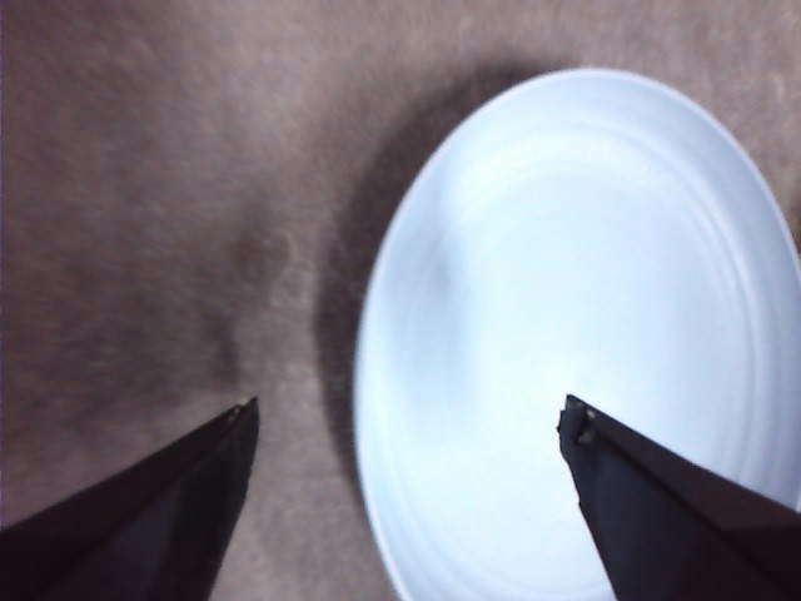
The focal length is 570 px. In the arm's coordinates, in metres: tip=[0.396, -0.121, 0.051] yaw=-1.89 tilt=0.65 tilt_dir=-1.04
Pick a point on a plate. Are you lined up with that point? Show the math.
Plate: pixel (588, 244)
Spot straight below the gripper: (362, 408)
Error right in the picture ≈ 0.092 m
Error up in the picture ≈ 0.057 m
Picture right, in the arm's axes = (cos(yaw), sin(yaw)) = (cos(-1.89), sin(-1.89)) = (-0.314, -0.949)
Picture up, in the arm's axes = (-sin(yaw), cos(yaw)) = (0.949, -0.314)
Move = error right × picture right + error up × picture up = 0.092 × (-0.314, -0.949) + 0.057 × (0.949, -0.314) = (0.025, -0.105) m
Target = tip + move = (0.396, -0.121) + (0.025, -0.105) = (0.421, -0.226) m
Distance to move = √(0.025² + (-0.105)²) = 0.108 m
Lined up (within 0.02 m)? 0.108 ≥ 0.02, so no
